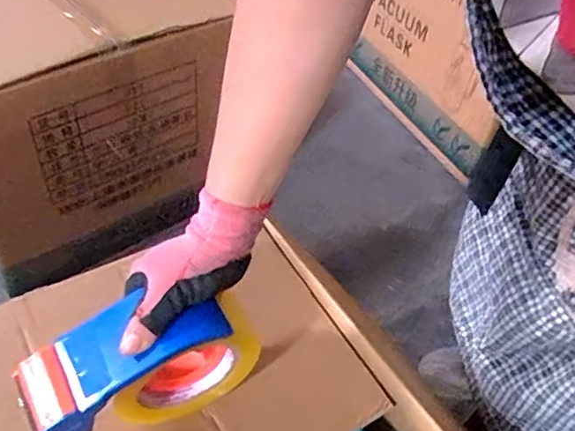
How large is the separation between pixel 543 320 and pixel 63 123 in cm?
68.0

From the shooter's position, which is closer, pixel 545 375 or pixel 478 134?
pixel 545 375

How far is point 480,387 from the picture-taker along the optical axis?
2.071 ft

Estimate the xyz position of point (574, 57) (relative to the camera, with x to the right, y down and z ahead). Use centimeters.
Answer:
(11.4, -6.3, 23.3)

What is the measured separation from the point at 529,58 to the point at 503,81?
0.021 m

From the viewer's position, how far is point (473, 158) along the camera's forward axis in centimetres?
129.0

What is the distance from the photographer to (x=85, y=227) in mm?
990

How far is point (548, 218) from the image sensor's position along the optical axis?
454mm

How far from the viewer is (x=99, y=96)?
0.851 meters

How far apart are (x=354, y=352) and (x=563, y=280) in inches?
7.39

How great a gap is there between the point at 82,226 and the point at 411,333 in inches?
24.71

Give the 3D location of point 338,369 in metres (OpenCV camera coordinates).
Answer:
(0.046, 0.142, 0.516)

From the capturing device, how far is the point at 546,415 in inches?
21.43

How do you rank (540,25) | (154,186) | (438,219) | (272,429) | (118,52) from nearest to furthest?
1. (540,25)
2. (272,429)
3. (118,52)
4. (154,186)
5. (438,219)

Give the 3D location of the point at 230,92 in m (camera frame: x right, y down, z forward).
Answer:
(-0.038, -0.081, 0.378)

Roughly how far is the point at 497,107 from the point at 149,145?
2.505ft

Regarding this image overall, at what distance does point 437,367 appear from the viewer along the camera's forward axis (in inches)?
38.74

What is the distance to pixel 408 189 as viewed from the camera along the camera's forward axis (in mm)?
1251

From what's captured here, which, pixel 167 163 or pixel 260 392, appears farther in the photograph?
pixel 167 163

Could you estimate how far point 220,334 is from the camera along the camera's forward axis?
15.67 inches

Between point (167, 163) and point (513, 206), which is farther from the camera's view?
point (167, 163)

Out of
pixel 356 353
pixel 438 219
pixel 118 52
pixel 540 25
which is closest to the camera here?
pixel 540 25

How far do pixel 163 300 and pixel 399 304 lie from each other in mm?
795
